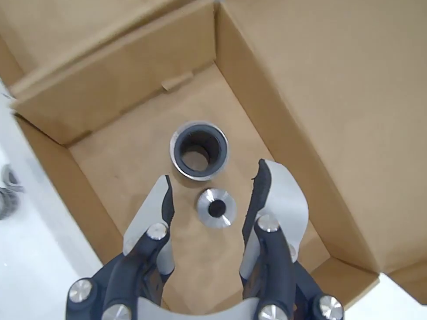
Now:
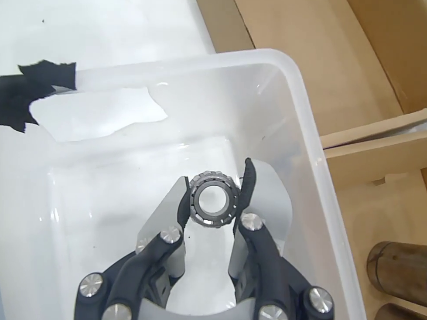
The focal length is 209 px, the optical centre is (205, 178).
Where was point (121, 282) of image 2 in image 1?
on the gripper
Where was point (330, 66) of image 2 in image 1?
[100, 1]
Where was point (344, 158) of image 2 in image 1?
[54, 87]
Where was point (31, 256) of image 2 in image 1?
out of view
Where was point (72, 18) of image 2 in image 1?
out of view
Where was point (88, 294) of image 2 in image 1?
on the gripper
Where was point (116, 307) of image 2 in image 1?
on the gripper
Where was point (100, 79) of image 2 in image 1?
out of view
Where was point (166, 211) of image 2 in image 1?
moved
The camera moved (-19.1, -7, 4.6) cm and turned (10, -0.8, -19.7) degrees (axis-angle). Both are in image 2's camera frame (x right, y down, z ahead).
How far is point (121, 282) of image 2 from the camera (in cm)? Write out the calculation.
Match in image 1: it moves with the camera, so can't triangulate
Estimated depth ≈ 6.9 cm
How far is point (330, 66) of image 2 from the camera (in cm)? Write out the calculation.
Match in image 1: (100, 1)
Lens distortion: too large to triangulate
Estimated depth ≈ 22.4 cm
